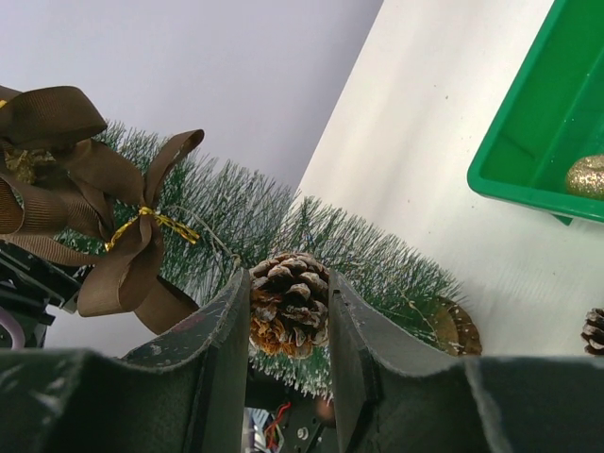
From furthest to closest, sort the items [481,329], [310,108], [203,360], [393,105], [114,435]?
[310,108]
[393,105]
[481,329]
[203,360]
[114,435]

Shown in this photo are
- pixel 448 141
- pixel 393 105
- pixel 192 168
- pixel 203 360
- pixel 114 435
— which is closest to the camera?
pixel 114 435

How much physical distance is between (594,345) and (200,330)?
0.239 m

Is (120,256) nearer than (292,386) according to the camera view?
Yes

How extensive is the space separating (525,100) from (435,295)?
17.0 cm

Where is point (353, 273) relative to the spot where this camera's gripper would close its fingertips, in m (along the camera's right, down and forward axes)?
(0.038, 0.009, 0.098)

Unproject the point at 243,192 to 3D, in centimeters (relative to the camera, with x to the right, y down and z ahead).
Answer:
(-3.7, -2.4, 23.6)

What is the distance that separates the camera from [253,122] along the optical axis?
0.700 m

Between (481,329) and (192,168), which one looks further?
(481,329)

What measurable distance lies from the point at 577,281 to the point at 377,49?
0.500 metres

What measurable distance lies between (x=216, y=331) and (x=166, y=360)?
0.021 meters

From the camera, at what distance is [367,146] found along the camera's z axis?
54.5cm

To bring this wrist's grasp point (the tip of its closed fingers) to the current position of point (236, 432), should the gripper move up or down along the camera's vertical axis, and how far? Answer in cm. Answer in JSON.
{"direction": "down", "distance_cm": 2.7}

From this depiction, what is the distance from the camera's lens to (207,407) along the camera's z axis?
55 millimetres

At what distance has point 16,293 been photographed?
1.066 feet

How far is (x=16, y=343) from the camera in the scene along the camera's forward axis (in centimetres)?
32.5

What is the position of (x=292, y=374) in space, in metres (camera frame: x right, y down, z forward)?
(-0.006, 0.090, 0.230)

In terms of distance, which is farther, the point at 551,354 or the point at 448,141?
the point at 448,141

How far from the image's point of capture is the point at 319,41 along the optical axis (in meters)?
0.705

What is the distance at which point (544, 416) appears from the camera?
0.102 feet

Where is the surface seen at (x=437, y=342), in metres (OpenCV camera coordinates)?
(0.092, 0.076, 0.250)

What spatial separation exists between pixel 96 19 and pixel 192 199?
52.0cm

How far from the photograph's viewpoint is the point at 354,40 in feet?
2.396

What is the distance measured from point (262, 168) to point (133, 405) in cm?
71.0

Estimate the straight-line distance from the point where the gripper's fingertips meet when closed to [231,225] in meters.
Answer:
0.095

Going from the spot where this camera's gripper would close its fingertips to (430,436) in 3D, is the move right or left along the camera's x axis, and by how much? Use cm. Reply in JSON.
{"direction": "right", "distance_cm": 1.8}

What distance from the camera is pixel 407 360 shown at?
67 millimetres
